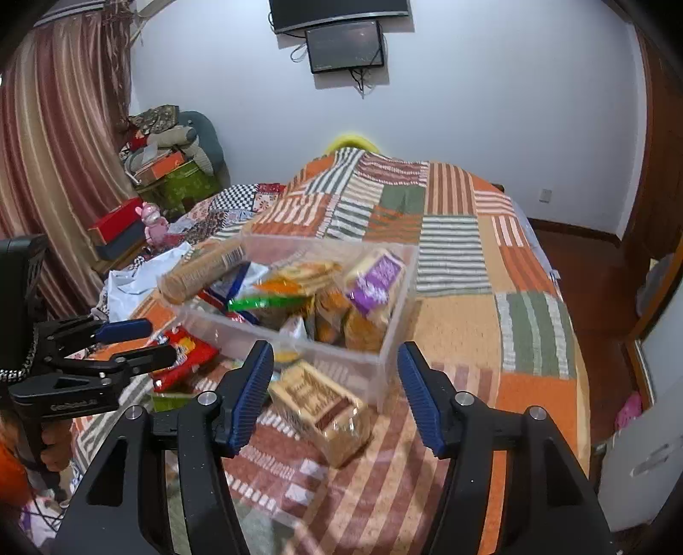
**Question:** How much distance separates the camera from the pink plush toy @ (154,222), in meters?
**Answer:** approximately 0.928 m

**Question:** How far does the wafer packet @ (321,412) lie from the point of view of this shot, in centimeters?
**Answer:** approximately 16.1 cm

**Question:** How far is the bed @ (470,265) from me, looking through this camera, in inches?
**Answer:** approximately 15.1 in

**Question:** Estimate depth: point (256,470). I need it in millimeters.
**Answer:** approximately 165 mm

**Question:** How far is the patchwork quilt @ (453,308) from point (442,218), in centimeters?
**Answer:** approximately 30.4 cm

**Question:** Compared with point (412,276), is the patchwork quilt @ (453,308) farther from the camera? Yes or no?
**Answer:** yes

